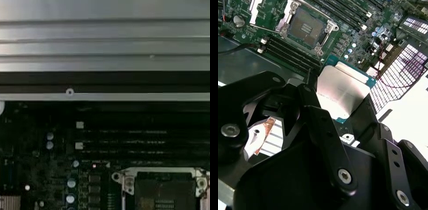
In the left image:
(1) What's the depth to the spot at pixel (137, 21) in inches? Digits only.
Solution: 16
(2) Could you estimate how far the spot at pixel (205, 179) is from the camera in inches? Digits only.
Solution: 14
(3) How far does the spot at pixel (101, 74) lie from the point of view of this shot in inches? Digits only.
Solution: 9
